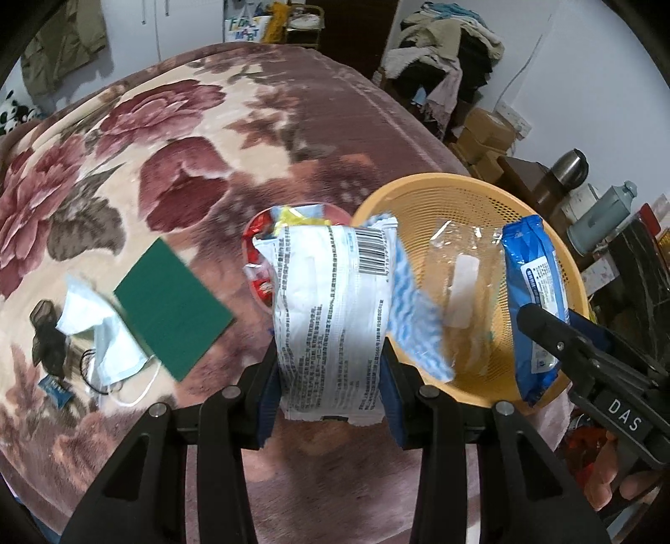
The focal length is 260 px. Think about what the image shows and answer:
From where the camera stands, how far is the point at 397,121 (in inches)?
19.04

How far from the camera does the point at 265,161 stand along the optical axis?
368 millimetres

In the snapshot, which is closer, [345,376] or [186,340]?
[345,376]

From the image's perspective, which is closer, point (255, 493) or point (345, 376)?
point (345, 376)

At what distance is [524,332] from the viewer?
11.9 cm

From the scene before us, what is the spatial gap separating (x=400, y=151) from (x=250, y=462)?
0.51 metres

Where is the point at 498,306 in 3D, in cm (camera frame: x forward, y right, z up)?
(29.4, 21.8, -3.5)

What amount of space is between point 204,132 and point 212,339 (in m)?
0.41

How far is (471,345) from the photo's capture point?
259 millimetres

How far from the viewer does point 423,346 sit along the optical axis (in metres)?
0.26

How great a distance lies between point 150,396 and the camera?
20.5 centimetres

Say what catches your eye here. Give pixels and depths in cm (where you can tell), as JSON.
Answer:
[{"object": "white packet", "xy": [331, 318], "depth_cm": 9.3}, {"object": "clear bag", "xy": [460, 272]}, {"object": "green sponge sheet", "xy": [173, 307], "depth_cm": 24.1}, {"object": "floral blanket", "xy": [167, 146], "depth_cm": 38.0}, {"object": "orange basket", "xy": [561, 250]}, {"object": "face mask", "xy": [104, 339]}]

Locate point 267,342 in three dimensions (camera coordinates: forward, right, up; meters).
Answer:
(0.252, -0.068, -0.064)

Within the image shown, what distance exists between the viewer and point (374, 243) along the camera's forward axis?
0.341 ft

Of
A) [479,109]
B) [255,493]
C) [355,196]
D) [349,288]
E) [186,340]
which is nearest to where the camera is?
[349,288]

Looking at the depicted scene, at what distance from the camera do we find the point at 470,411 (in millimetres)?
68

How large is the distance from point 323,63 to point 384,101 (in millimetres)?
356

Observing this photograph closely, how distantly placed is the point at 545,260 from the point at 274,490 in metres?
0.29
